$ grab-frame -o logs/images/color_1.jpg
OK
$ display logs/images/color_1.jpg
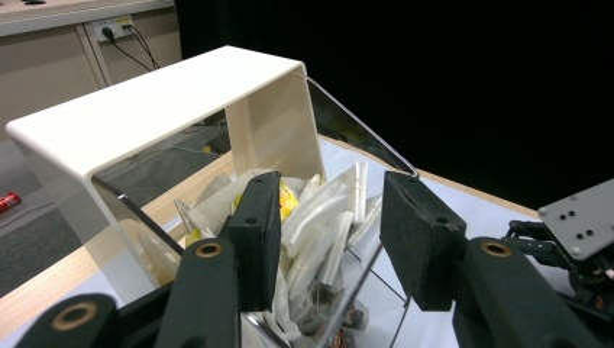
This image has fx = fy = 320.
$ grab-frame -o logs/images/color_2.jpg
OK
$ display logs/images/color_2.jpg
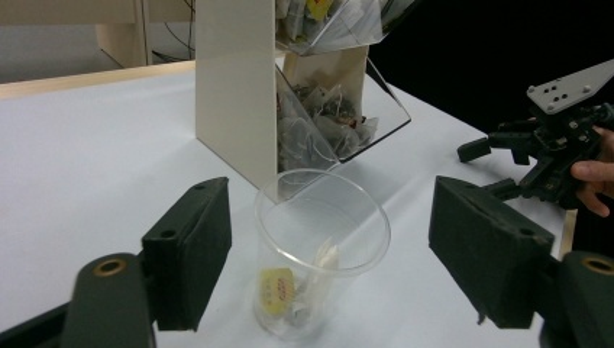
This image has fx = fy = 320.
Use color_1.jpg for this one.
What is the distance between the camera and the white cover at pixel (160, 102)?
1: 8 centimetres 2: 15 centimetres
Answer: 2
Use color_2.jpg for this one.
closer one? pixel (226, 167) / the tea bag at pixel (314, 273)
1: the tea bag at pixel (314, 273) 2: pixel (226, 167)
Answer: 1
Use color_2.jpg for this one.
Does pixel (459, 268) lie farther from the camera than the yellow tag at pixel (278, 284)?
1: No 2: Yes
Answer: 1
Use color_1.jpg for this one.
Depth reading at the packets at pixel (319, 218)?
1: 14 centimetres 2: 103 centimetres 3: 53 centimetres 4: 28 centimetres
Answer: 1
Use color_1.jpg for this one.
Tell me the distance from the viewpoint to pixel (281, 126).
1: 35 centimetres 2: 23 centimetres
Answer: 2
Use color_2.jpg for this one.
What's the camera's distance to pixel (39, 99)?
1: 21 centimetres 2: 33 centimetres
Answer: 2
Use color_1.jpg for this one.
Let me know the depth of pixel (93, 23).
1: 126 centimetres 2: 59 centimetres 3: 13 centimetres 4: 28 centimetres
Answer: 1
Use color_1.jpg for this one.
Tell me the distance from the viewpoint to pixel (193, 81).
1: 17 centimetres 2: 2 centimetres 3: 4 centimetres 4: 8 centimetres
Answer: 1
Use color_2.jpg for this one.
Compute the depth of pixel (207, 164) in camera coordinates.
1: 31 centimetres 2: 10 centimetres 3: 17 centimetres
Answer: 1
